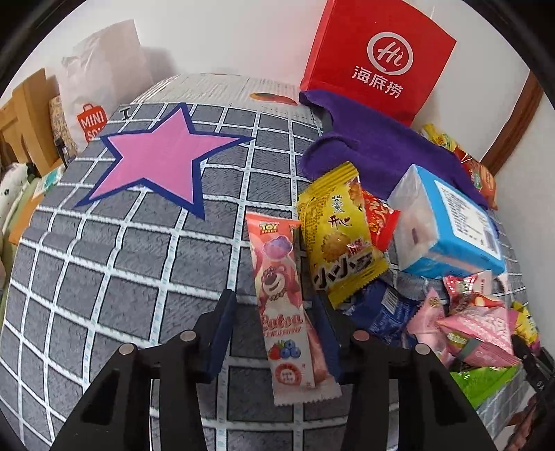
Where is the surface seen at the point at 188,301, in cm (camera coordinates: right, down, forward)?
(-5.1, 3.6, 11.6)

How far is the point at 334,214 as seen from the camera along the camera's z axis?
4.72 inches

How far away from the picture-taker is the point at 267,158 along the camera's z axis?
7.91 inches

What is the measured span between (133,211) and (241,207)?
0.283 feet

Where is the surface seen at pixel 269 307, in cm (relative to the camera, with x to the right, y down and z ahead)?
(-0.2, 3.6, 11.4)

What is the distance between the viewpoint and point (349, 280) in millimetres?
121

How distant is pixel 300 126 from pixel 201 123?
12.6 cm

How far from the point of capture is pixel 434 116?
37.5cm

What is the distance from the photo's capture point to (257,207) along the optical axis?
16.5 cm

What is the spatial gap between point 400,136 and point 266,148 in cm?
27.6

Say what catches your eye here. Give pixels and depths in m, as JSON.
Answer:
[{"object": "grey checked tablecloth", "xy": [114, 264], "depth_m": 0.113}, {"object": "blue tissue box", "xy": [447, 226], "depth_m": 0.124}, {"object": "yellow cracker packet", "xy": [342, 239], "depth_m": 0.118}, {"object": "long pink Lotso snack bar", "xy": [283, 295], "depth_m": 0.112}, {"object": "red packet", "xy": [378, 222], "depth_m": 0.156}, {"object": "pink star", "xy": [160, 156], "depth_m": 0.175}]

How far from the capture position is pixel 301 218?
0.471 feet

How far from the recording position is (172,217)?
0.470ft

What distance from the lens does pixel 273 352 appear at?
0.105 m

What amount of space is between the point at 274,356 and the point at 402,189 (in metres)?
0.185

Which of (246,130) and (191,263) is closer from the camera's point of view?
(191,263)

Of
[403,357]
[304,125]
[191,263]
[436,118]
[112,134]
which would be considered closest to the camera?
[403,357]

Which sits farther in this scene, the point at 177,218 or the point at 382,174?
the point at 382,174
